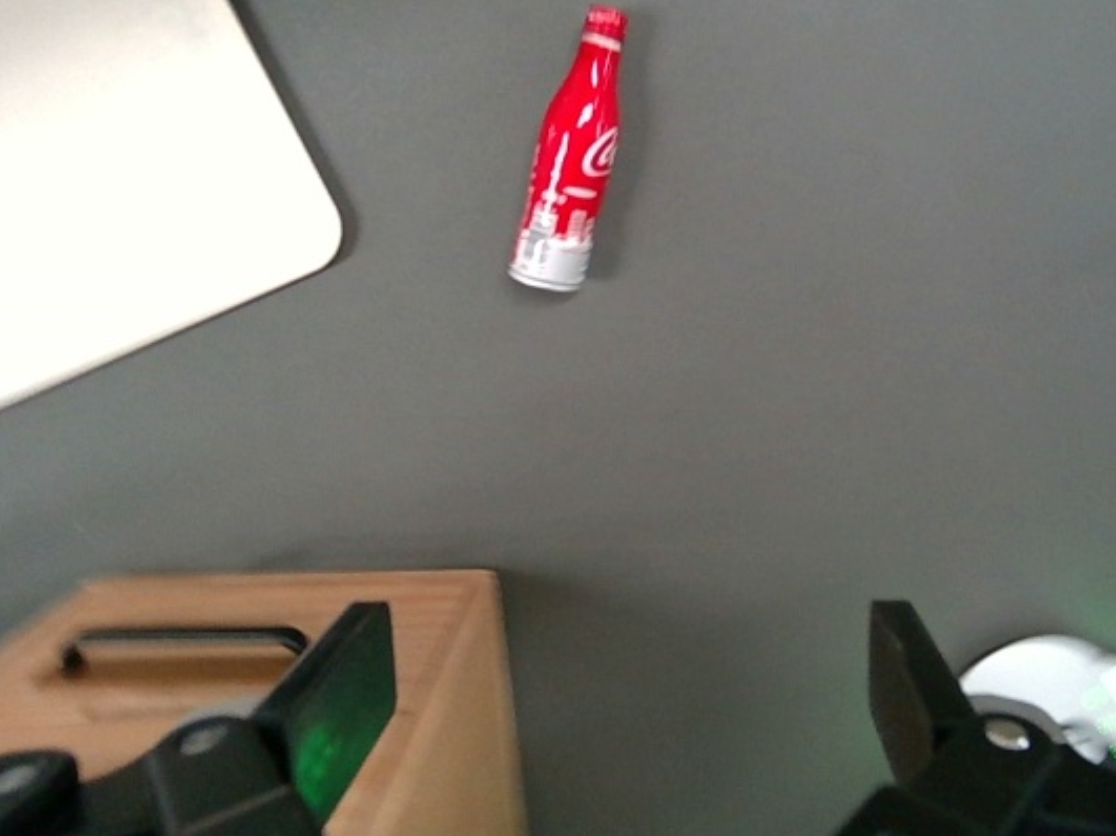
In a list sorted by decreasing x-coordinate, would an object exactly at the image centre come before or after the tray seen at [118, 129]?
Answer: before
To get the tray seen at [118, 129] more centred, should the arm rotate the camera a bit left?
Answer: yes
